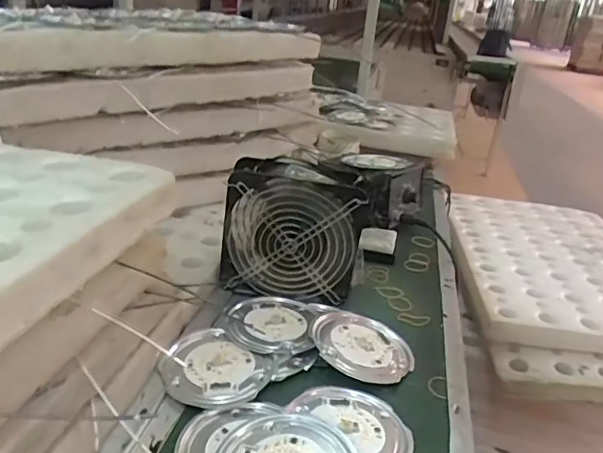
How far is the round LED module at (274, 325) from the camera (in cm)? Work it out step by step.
Endpoints: (223, 316), (315, 317)
Physical size ≈ 9.7 cm
Size in pixels = √((315 - 223)² + (317 - 316)²) = 92 px
Focal length ≈ 530 px
Distance = focal length · physical size / size in pixels = 530 · 9.7 / 92 = 55.9 cm
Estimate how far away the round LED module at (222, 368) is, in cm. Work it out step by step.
Endpoints: (158, 368), (273, 368)
Physical size ≈ 10.6 cm
Size in pixels = 273 - 158 = 115 px
Distance = focal length · physical size / size in pixels = 530 · 10.6 / 115 = 48.9 cm
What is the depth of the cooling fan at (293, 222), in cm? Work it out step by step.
Endpoints: (223, 224), (376, 224)
Physical size ≈ 17.5 cm
Size in pixels = 376 - 223 = 153 px
Distance = focal length · physical size / size in pixels = 530 · 17.5 / 153 = 60.6 cm
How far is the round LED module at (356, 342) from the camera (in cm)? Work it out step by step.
Endpoints: (311, 328), (413, 369)
Physical size ≈ 11.1 cm
Size in pixels = √((413 - 311)² + (369 - 328)²) = 110 px
Distance = focal length · physical size / size in pixels = 530 · 11.1 / 110 = 53.5 cm
